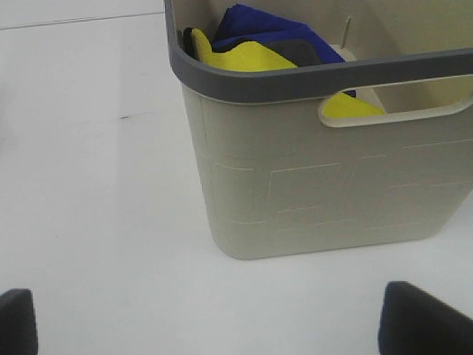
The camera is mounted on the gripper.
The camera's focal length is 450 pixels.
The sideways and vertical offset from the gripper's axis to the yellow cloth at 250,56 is 5.9 centimeters right and 4.3 centimeters up.
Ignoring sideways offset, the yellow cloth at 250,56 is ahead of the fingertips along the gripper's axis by 42.0 centimeters.
